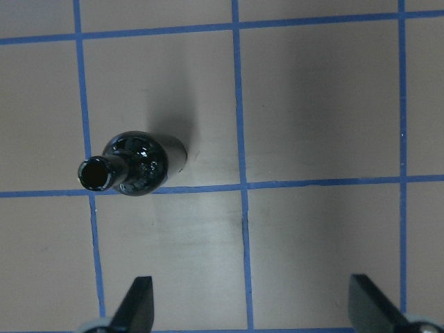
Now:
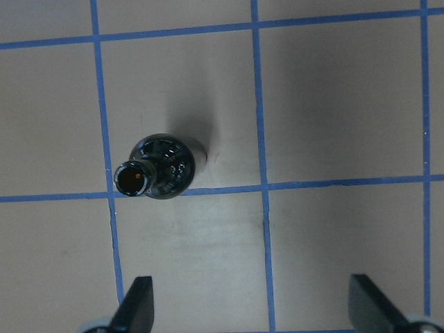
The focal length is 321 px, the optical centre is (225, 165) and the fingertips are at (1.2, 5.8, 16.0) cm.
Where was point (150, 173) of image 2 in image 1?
[114, 168]
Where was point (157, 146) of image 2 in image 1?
[129, 142]
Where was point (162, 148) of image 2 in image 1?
[135, 145]
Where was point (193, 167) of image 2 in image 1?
[166, 164]
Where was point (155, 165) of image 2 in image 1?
[127, 161]
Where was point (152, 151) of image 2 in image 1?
[125, 148]
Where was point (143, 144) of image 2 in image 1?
[117, 141]
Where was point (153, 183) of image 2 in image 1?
[124, 179]
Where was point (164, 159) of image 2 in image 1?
[135, 156]
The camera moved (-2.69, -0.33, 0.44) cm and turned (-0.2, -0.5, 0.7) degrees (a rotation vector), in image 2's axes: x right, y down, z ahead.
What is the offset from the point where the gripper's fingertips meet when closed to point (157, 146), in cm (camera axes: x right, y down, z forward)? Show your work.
Match in image 1: (129, 142)
Lens distortion: small
Without the rotation = (129, 142) rotated by (0.2, 0.5, -0.7) degrees = (132, 142)
Disparity in x = 132 - 157 = -25 px
Pixels from centre = 132 - 225 = -93 px
Depth = (focal length · move right - pixels from centre · move ahead) / disparity = (321 · (-2.69) - (-93) · 0.44) / (-25) = (-863.49 - (-40.92)) / (-25) = -822.57 / (-25) = 32.9 cm
Right of the camera = (x - centre x) · depth / focal length = (157 - 225) · 32.9 / 321 = -7.0 cm
Down from the camera = (y - centre y) · depth / focal length = (146 - 165) · 32.9 / 321 = -1.9 cm
Offset = (right, down, depth) - fingertips = (-7.0, -1.9, 32.9) - (1.2, 5.8, 16.0) = (-8.2, -7.7, 16.9) cm
Would closing now pinch that exact spot? no
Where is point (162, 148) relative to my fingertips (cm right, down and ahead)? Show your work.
Match in image 1: (135, 145)
Lens distortion: small
Without the rotation = (135, 145) rotated by (0.2, 0.5, -0.7) degrees = (138, 145)
Disparity in x = 138 - 162 = -24 px
Pixels from centre = 138 - 225 = -87 px
Depth = (focal length · move right - pixels from centre · move ahead) / disparity = (321 · (-2.69) - (-87) · 0.44) / (-24) = (-863.49 - (-38.28)) / (-24) = -825.21 / (-24) = 34.4 cm
Right of the camera = (x - centre x) · depth / focal length = (162 - 225) · 34.4 / 321 = -6.8 cm
Down from the camera = (y - centre y) · depth / focal length = (148 - 165) · 34.4 / 321 = -1.8 cm
Offset = (right, down, depth) - fingertips = (-6.8, -1.8, 34.4) - (1.2, 5.8, 16.0) = (-8.0, -7.6, 18.4) cm
Would closing now pinch that exact spot? no
